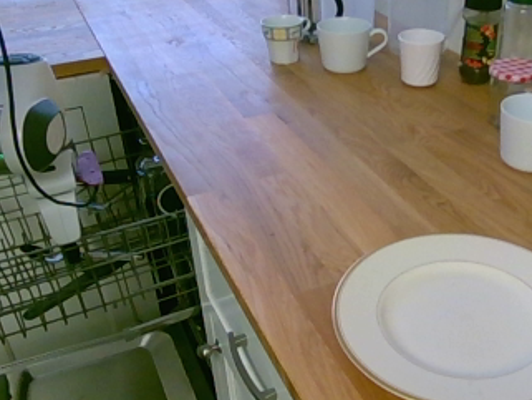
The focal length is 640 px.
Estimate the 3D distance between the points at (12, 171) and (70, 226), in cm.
12.9
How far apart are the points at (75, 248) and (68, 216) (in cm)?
14.3
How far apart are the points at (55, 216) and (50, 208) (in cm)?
1.4
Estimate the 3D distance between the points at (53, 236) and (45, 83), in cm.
21.5
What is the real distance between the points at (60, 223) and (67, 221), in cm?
0.9
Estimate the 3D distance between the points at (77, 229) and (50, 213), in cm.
4.4
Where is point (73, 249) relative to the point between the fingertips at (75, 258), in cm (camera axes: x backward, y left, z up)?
2.3, -0.8, 1.5
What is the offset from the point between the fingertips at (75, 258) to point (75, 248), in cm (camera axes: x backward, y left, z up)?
2.3, -1.1, 1.8
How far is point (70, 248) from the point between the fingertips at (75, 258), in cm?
3.4
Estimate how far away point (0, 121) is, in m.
0.787
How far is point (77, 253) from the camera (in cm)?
104.1
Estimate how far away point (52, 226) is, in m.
0.903
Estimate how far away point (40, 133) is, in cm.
80.4
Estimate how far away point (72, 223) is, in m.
0.914
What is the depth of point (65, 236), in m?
0.919
